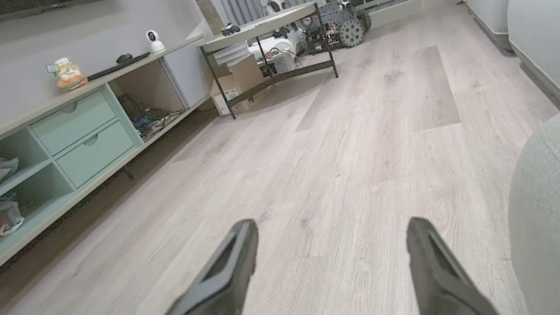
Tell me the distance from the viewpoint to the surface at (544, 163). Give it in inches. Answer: Around 15.4 in.
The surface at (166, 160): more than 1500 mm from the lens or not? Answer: Yep
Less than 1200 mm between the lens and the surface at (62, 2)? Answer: Nope
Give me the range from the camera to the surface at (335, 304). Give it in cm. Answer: It's about 78.0 cm away.
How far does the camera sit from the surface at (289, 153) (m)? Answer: The surface at (289, 153) sits about 1.615 m away.
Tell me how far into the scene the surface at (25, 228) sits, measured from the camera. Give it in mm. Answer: About 1496 mm.
